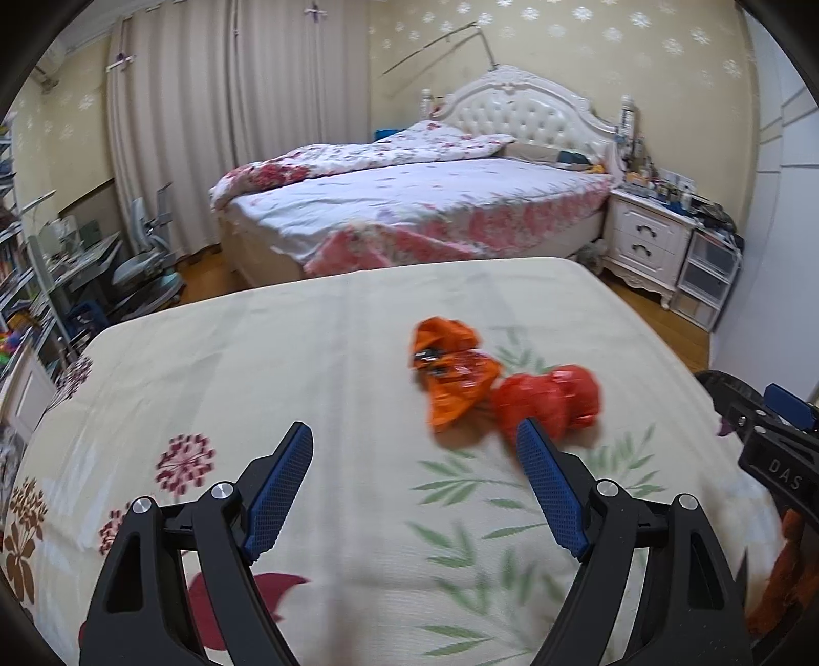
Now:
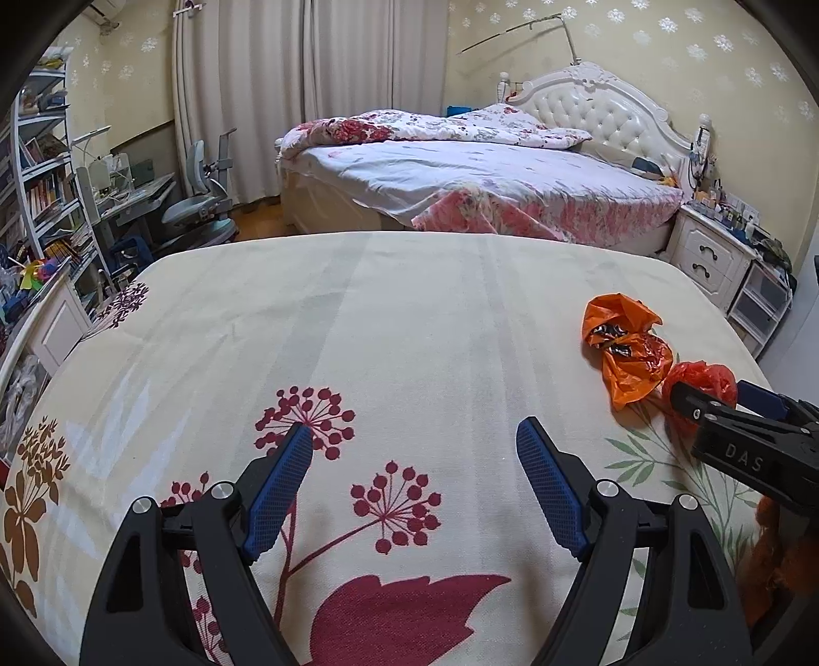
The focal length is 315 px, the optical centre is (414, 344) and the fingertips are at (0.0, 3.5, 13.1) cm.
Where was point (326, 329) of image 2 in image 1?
[205, 386]
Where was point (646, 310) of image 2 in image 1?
[457, 329]
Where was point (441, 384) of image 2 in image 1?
[275, 424]
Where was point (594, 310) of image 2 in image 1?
[419, 336]
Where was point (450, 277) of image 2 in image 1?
[305, 324]
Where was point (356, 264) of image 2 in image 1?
[236, 324]
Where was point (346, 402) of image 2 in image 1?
[211, 443]
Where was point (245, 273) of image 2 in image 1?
[156, 343]
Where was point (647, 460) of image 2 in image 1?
[468, 479]
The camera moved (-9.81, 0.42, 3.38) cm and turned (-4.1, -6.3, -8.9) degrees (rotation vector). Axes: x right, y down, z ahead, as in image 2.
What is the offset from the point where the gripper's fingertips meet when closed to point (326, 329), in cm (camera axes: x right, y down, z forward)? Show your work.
In image 1: (205, 386)
Lens distortion: too large to triangulate
Depth ≈ 21.7 cm
Right of the camera ≈ -6.2 cm
Down from the camera ≈ -1.1 cm
Offset = (right, down, depth) − fingertips = (-6.2, -1.1, 21.7) − (0.0, 3.5, 13.1) = (-6.2, -4.6, 8.6) cm
Between the fingers? no
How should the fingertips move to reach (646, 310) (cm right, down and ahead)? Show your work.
In image 1: (457, 329)
Lens distortion: too large to triangulate
Depth ≈ 16.3 cm
Right of the camera ≈ 15.1 cm
Down from the camera ≈ -2.2 cm
Offset = (right, down, depth) − fingertips = (15.1, -2.2, 16.3) − (0.0, 3.5, 13.1) = (15.1, -5.7, 3.2) cm
Between the fingers? no
